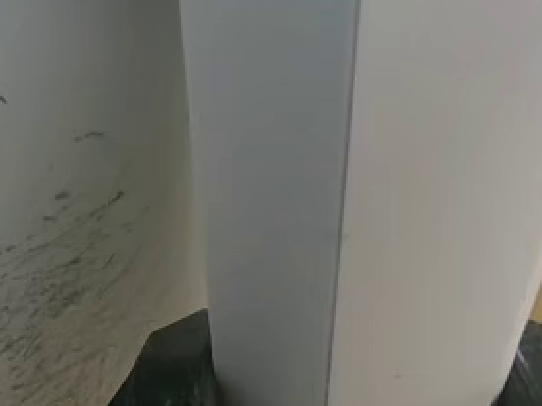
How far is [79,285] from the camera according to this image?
101mm

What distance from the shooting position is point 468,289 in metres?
0.063

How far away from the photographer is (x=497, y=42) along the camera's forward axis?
0.054 metres

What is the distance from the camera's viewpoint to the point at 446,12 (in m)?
0.052

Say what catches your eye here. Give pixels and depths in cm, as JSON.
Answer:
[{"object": "strip", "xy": [413, 191], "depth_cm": 5.8}]

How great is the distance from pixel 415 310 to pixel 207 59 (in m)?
0.026

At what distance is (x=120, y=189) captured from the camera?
3.94 inches

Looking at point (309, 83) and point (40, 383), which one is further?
point (40, 383)

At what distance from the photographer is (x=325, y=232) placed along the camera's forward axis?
0.060 m

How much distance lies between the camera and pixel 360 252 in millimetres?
61

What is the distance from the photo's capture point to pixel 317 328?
6.5cm

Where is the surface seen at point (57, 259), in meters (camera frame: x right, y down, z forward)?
(-0.026, 0.007, 0.094)

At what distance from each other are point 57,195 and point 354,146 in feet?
0.146

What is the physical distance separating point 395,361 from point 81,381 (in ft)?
0.194

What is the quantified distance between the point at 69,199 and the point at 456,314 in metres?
0.048

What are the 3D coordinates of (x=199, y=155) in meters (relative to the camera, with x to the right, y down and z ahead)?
(-0.006, -0.004, 0.061)
